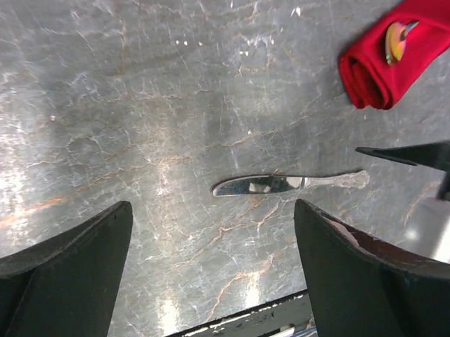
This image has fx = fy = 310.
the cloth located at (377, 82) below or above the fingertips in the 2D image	Above.
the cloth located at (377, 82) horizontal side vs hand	Right.
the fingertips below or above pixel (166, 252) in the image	Above.
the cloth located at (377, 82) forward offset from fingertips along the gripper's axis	7.6 in.
